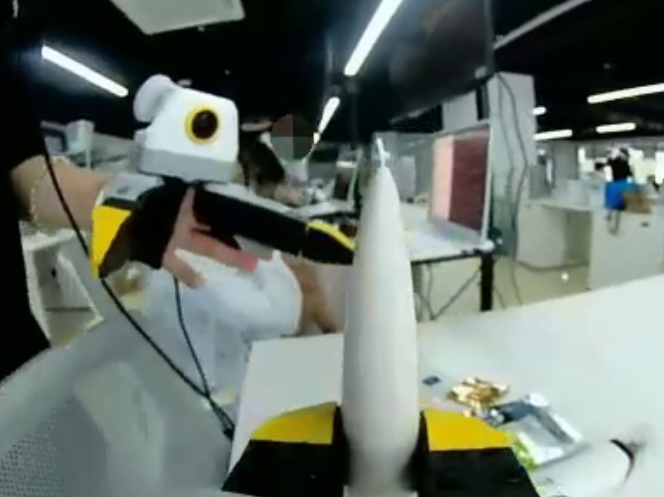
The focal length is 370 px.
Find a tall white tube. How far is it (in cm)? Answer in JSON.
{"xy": [380, 312], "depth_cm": 9.7}
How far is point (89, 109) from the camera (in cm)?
428.0
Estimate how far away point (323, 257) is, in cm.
25.3
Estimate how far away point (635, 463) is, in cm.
24.6
